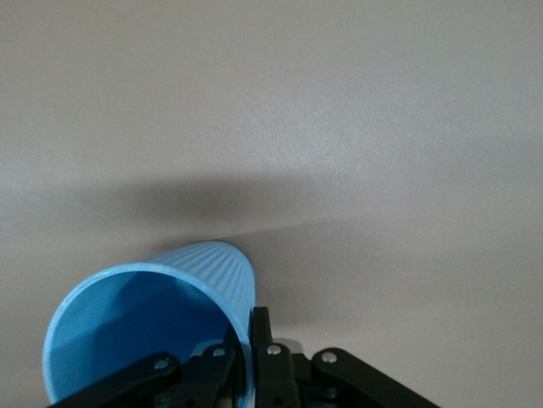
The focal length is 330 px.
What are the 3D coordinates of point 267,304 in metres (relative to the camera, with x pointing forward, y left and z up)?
(0.235, 0.004, -0.071)

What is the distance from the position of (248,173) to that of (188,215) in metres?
0.050

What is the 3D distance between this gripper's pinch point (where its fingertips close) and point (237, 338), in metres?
0.035

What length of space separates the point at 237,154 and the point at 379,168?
0.321 feet

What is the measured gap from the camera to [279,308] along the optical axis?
9.29 inches

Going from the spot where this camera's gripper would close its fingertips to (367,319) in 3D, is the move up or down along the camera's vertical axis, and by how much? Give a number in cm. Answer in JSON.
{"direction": "down", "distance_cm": 2.3}

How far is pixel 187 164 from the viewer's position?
22.3 cm

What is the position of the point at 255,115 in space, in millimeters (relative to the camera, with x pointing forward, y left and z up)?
(220, 12, 60)

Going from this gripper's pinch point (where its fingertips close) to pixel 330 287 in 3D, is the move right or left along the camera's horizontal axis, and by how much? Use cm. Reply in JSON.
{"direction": "right", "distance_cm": 5.1}

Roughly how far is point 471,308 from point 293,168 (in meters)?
0.166

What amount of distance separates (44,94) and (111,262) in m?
0.120

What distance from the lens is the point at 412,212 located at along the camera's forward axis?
23.0 cm

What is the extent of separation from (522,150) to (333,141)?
0.133 metres

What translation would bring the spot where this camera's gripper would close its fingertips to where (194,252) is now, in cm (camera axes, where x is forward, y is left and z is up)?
(1.4, 3.2, 3.4)

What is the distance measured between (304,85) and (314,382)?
17.8 cm

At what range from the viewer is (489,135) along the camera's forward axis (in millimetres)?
225

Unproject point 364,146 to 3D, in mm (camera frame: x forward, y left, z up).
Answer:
(224, -62, 40)

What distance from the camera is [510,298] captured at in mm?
239

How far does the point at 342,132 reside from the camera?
0.223 meters

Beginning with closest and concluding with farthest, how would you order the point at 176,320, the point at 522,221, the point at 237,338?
the point at 237,338, the point at 176,320, the point at 522,221

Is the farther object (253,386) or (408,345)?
(408,345)

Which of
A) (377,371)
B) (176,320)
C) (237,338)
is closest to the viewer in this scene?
(377,371)

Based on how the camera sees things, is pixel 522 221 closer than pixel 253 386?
No

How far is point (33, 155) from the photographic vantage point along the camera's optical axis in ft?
0.722

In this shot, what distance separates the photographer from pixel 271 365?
0.108m

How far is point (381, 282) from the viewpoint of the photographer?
235 mm

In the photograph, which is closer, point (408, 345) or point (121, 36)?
point (121, 36)
